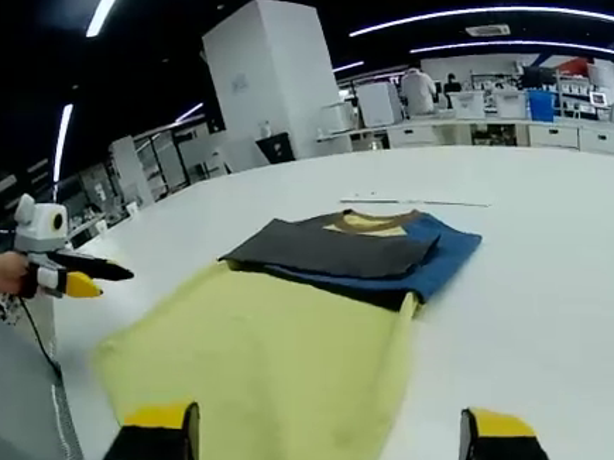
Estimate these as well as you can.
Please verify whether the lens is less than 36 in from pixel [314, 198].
yes

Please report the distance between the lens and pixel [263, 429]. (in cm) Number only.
15.8

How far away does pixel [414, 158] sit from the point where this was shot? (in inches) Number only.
33.7

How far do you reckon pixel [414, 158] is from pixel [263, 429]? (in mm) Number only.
860

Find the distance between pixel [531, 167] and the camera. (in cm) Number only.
56.0

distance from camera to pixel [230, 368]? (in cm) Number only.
22.2

